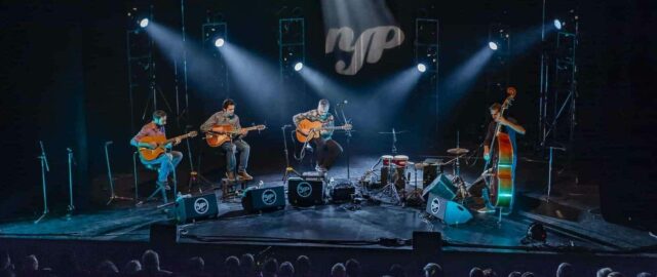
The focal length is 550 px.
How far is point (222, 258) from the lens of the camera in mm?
6148

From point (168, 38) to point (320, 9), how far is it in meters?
3.75

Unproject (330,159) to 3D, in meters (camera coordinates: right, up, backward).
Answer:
(0.03, -0.41, -10.52)

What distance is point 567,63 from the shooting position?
11.1 meters

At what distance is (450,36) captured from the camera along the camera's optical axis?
13.7 meters

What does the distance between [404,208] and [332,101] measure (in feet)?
20.6

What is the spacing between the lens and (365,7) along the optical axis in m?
13.5

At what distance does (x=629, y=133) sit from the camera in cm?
706

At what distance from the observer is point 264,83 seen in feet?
45.8

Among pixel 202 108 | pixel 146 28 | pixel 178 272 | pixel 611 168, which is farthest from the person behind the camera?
pixel 202 108

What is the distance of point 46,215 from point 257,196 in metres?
3.08

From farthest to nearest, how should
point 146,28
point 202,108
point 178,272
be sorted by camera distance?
point 202,108 → point 146,28 → point 178,272

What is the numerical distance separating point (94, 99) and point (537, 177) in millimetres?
9626

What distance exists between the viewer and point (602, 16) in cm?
707

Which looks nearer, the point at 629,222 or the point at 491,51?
the point at 629,222

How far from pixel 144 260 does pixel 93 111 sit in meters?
7.22

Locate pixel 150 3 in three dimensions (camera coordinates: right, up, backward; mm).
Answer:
(-4016, 3044, -12297)

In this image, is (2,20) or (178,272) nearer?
(178,272)

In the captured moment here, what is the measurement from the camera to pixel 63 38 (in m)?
8.35

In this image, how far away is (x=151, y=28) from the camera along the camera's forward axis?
1245cm

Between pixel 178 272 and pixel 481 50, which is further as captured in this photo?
pixel 481 50

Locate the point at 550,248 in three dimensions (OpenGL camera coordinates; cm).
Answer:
(244, -121, -600)

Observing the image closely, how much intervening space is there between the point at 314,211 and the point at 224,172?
154 inches
